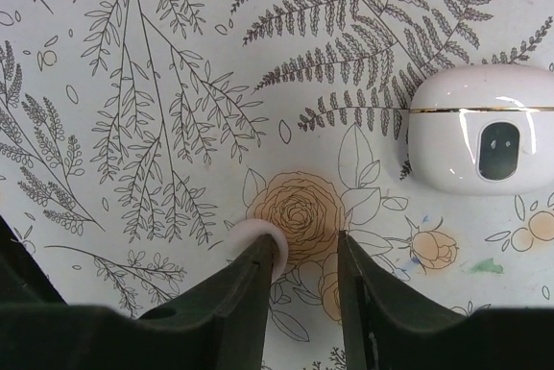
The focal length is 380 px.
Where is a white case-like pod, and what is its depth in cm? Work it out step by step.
Position in the image: (490, 133)
Edges: (490, 65), (490, 194)
Size in pixels = 194 − 65 = 129 px
Actual size ≈ 4.3 cm
Distance from the camera = focal length × actual size ÷ size in pixels = 380 × 4.3 ÷ 129 = 12.7 cm
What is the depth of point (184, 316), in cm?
7.1
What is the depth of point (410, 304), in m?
0.080
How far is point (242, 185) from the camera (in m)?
0.156
